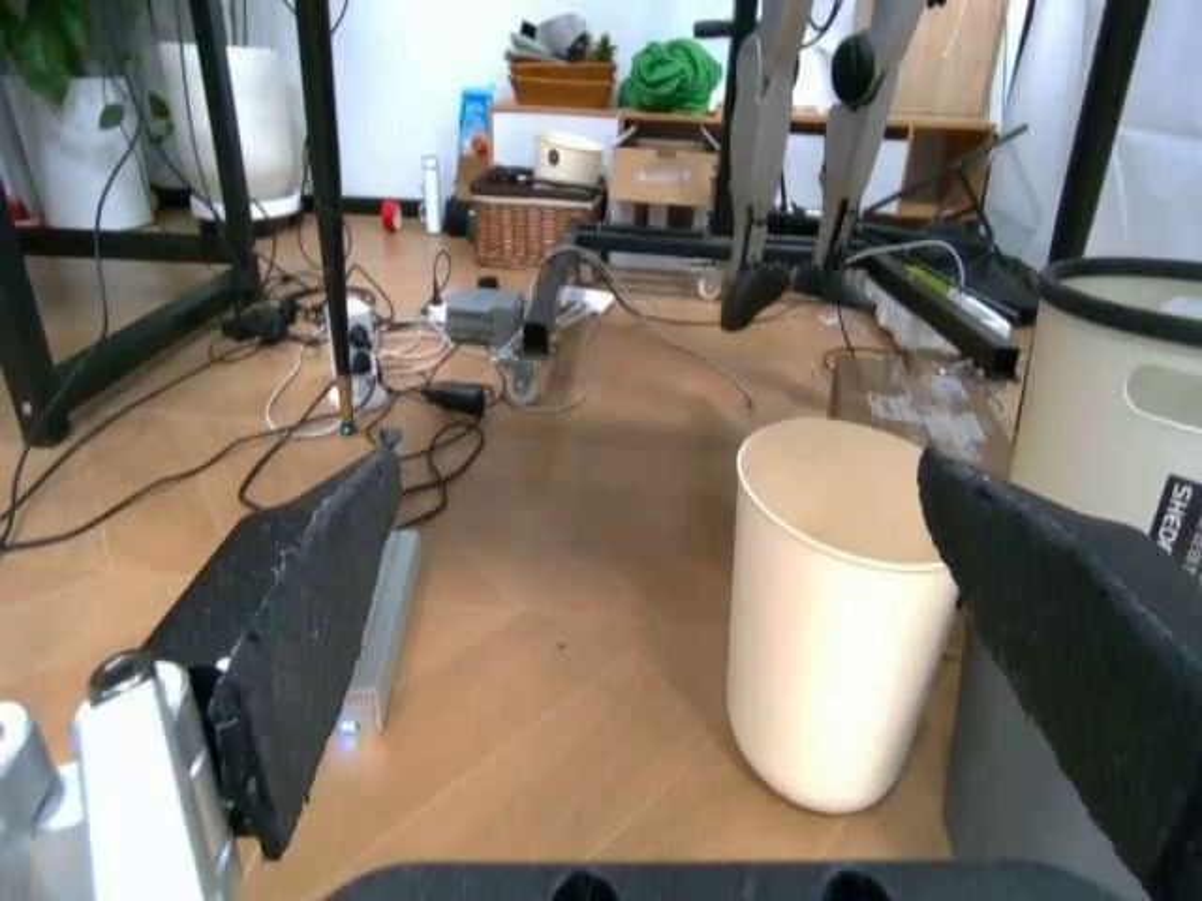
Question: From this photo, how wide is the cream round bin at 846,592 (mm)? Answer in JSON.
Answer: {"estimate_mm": 190}

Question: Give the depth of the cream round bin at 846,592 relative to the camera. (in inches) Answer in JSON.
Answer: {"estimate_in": 19.3}

